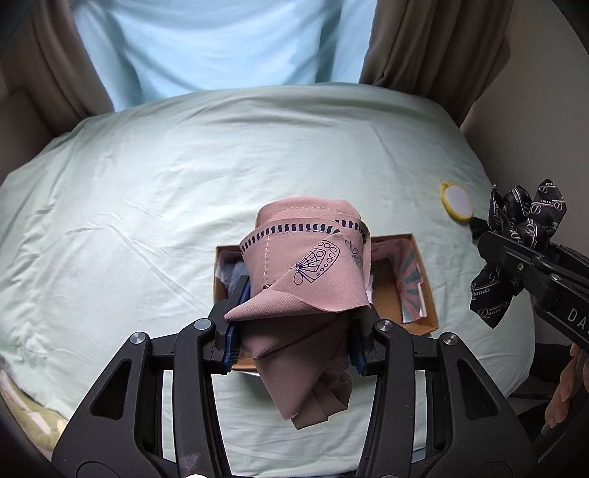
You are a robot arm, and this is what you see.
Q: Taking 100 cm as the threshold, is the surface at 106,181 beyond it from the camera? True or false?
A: False
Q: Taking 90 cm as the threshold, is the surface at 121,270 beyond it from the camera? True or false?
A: False
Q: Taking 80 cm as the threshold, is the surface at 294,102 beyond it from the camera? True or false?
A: False
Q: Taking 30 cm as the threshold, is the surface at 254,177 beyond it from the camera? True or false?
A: True
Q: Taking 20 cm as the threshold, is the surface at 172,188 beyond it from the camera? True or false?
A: True
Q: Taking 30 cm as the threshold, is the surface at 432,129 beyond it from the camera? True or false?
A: True
